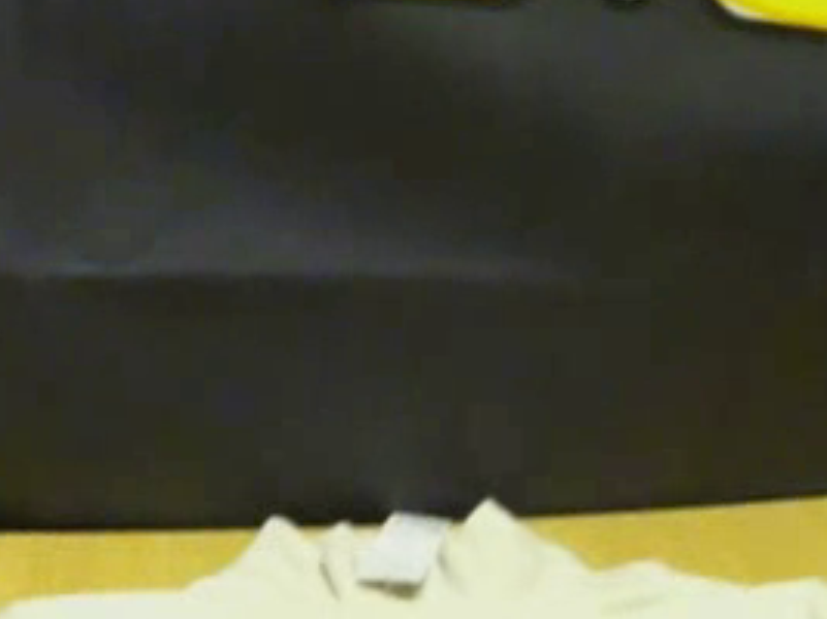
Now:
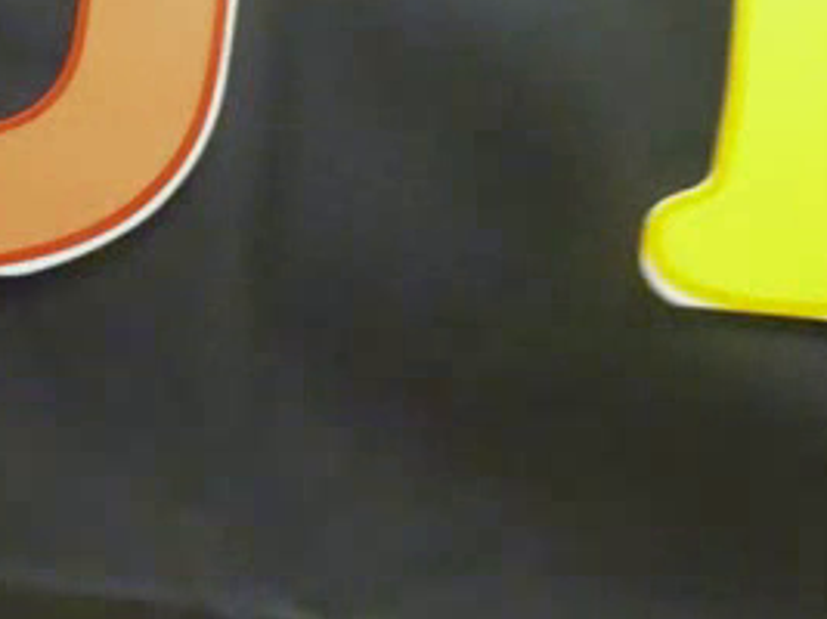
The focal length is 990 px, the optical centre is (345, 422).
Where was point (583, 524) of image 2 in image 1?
[298, 173]
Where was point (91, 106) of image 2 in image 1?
out of view
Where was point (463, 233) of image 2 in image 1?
out of view
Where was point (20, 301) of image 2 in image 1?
out of view
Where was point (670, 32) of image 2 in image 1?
out of view
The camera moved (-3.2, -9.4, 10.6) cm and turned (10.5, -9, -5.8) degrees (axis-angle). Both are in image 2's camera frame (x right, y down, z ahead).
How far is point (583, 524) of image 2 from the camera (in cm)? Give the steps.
Same point in image 1: (298, 173)
Lens distortion: too large to triangulate
Depth by eye ~ 38.2 cm
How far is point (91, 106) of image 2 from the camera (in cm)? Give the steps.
Same point in image 1: out of view, so can't triangulate
Depth by eye ~ 36.7 cm
